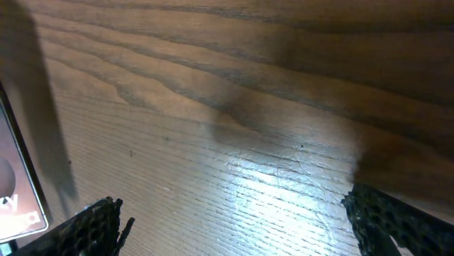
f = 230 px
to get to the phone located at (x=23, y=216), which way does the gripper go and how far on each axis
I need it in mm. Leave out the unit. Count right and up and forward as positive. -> -181, -87, 80
